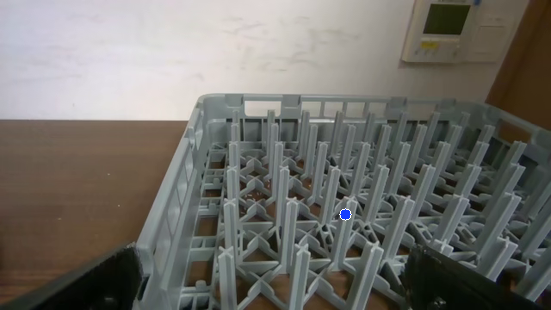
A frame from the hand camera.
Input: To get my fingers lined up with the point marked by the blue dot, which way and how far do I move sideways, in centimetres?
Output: right: 6.6
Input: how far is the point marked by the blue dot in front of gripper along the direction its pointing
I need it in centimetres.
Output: 14.0
